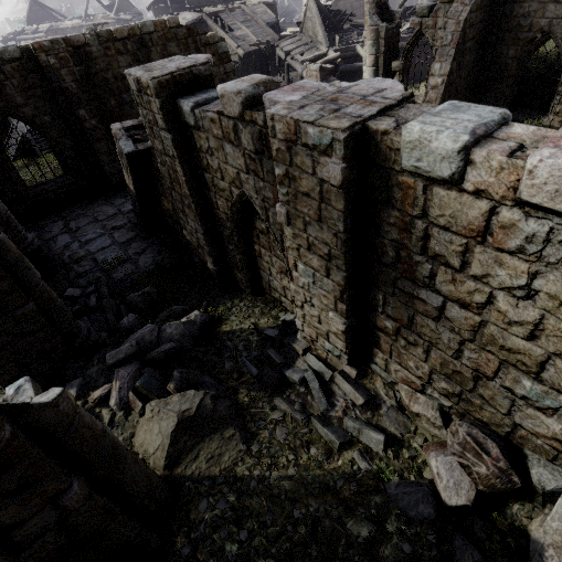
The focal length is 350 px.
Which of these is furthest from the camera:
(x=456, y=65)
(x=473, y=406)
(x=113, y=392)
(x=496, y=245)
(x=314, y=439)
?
(x=456, y=65)

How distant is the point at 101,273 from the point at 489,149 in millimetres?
12132

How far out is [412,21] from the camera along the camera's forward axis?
15.4 metres

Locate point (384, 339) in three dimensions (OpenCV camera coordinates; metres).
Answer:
(1.66, 0.92, 5.68)

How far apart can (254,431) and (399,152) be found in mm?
5109

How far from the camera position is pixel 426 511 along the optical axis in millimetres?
4843

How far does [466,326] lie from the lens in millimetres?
4169

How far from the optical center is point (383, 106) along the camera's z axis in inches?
148

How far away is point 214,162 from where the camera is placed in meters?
6.90

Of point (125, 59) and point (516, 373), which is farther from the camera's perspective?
point (125, 59)

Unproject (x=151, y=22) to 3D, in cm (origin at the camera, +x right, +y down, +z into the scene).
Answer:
(-548, -1099, 1434)

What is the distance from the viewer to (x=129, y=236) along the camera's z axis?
13409 mm

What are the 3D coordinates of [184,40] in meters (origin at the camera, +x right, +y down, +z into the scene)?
(-4.40, -11.07, 15.52)

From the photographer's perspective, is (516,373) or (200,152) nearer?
(516,373)

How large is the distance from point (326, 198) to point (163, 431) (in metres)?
4.63

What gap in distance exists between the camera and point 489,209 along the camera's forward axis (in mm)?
3131

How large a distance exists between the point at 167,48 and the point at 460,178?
16.8 m

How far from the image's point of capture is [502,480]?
4374 millimetres

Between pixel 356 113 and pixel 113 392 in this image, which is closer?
pixel 356 113

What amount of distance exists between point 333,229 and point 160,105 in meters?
4.55

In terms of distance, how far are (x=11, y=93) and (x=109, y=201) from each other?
16.4ft

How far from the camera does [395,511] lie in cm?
498

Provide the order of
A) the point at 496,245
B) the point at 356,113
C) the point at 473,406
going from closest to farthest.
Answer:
the point at 496,245
the point at 356,113
the point at 473,406
